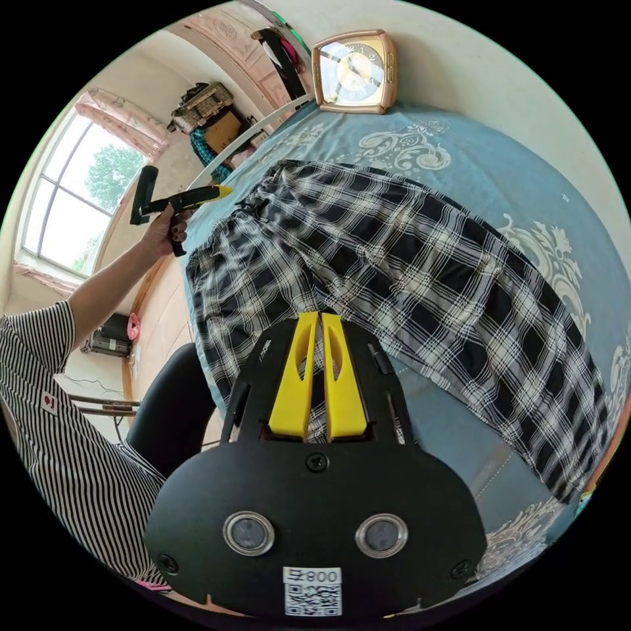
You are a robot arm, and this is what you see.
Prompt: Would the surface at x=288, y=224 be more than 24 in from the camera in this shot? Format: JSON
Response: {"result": false}

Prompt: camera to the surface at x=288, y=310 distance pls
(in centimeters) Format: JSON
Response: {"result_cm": 28.3}

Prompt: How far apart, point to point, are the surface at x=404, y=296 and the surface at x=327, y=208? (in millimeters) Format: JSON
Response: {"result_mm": 215}

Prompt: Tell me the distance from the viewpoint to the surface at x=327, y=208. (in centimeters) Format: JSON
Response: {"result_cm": 30.2}

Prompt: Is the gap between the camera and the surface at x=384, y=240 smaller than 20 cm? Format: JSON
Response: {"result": false}

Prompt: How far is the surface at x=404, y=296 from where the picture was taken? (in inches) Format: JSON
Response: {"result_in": 8.8}

